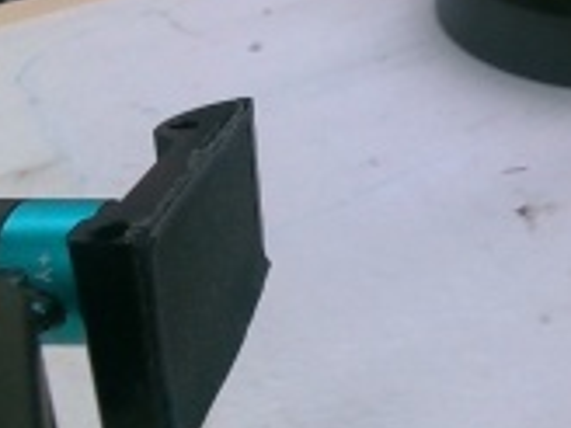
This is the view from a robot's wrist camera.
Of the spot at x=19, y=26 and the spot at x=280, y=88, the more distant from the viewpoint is the spot at x=19, y=26.
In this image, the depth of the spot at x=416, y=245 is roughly 0.234 meters.
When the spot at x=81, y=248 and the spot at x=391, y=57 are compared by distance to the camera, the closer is the spot at x=81, y=248.
